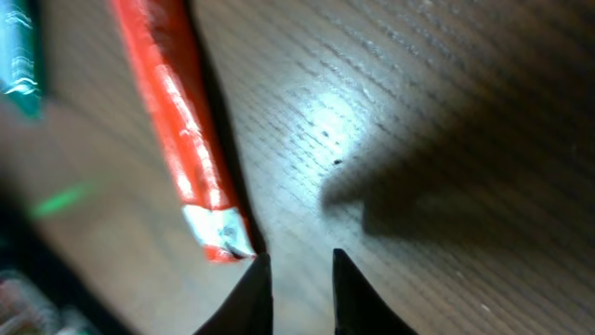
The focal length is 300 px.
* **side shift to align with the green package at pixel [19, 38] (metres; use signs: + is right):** -0.13
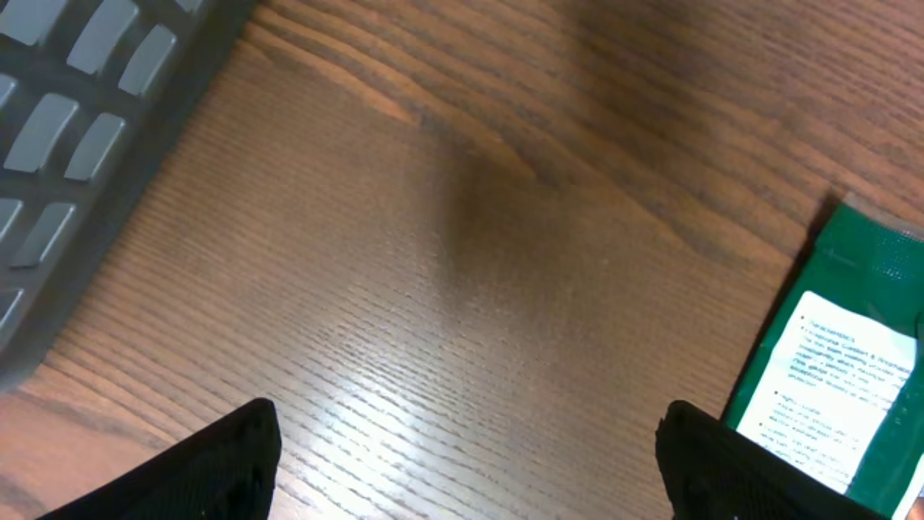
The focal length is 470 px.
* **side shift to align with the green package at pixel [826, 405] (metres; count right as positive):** +0.16
